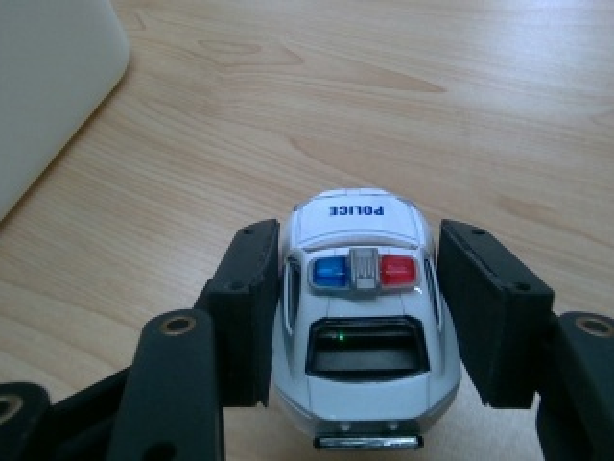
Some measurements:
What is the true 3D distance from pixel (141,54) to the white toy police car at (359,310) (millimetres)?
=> 212
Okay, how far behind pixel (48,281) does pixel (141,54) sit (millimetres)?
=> 63
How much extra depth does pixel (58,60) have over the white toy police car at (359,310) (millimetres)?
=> 101
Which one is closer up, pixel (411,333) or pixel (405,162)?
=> pixel (411,333)
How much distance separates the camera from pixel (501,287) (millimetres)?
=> 68
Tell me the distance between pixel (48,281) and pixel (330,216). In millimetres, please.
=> 131
